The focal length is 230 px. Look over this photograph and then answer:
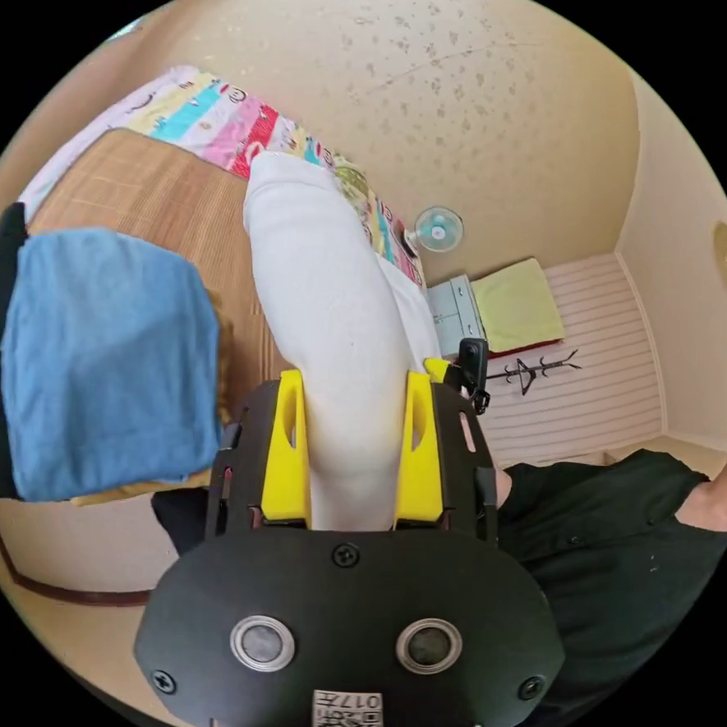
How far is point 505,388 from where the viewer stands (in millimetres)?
2685

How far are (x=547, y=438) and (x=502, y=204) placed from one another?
2654mm

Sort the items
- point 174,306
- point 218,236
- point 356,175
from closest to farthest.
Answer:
point 174,306 < point 218,236 < point 356,175

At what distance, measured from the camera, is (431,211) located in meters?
1.496

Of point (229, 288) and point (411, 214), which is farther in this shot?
point (411, 214)

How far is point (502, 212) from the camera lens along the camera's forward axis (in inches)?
67.03

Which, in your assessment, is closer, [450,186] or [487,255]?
[450,186]

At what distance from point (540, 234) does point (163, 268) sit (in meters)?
3.080

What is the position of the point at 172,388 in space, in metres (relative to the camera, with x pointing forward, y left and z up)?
(0.204, 0.211, -0.025)

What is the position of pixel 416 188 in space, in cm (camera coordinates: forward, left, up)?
(150.1, -41.8, 136.8)

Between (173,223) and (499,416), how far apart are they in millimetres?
3379

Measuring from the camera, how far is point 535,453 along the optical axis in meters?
2.332

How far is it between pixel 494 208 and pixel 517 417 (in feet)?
7.900

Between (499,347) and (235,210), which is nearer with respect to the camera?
(235,210)

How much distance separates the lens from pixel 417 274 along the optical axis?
5.919ft

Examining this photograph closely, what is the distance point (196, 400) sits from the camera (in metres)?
0.232

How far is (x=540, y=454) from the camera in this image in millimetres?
2284

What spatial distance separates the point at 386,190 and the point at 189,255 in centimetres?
163.7

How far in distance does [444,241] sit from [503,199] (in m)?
0.793

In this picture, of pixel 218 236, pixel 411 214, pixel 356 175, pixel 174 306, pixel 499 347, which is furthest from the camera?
pixel 499 347

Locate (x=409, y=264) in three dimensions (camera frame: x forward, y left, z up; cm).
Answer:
(170.9, -36.1, 77.7)

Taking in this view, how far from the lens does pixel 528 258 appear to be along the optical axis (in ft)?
7.658

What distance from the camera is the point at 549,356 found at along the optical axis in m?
2.328
